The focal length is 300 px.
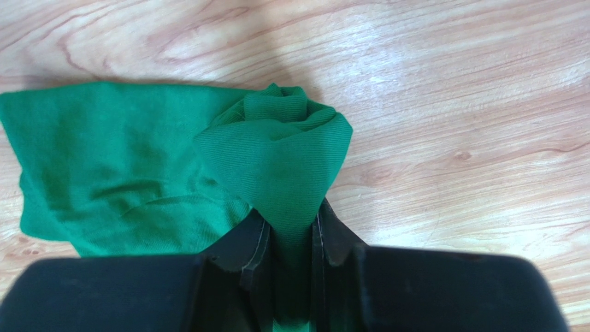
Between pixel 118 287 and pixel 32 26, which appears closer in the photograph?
pixel 118 287

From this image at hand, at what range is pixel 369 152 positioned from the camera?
0.546 ft

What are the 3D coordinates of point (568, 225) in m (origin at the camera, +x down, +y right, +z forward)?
(0.040, 0.183, 0.195)

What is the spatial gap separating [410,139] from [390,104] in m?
0.024

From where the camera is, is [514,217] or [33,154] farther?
[514,217]

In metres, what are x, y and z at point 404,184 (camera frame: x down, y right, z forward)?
(0.011, 0.067, 0.177)

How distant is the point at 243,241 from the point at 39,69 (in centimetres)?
13.9

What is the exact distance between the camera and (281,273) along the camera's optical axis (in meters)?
0.106

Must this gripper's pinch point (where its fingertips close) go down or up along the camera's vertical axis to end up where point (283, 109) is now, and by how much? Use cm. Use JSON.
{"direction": "up", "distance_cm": 4.2}

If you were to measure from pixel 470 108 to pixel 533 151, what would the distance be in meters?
0.050

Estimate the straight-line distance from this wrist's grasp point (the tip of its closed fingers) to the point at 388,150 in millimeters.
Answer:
63

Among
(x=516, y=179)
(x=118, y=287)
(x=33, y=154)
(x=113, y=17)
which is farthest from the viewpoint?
(x=516, y=179)

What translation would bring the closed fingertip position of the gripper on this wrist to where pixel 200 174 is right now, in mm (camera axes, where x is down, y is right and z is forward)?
(-12, -50, 15)

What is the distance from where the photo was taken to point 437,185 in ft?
0.584

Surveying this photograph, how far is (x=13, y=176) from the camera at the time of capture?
0.552 ft

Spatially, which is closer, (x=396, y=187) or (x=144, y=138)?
(x=144, y=138)

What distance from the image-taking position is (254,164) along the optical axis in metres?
0.114

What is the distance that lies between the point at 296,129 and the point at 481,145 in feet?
0.375

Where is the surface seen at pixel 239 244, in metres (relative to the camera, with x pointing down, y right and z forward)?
(0.022, -0.014, 0.082)

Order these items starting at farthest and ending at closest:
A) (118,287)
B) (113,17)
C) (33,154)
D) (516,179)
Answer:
1. (516,179)
2. (33,154)
3. (113,17)
4. (118,287)

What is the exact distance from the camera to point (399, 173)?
17.3cm

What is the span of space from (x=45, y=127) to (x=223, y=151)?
0.102 m

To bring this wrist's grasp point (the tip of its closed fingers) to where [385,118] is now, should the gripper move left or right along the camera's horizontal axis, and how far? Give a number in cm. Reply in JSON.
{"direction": "right", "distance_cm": 5.0}

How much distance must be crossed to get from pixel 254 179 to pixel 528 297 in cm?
9.2

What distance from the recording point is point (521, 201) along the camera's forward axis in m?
0.185

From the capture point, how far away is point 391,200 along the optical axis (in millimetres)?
182

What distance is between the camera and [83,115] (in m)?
0.150
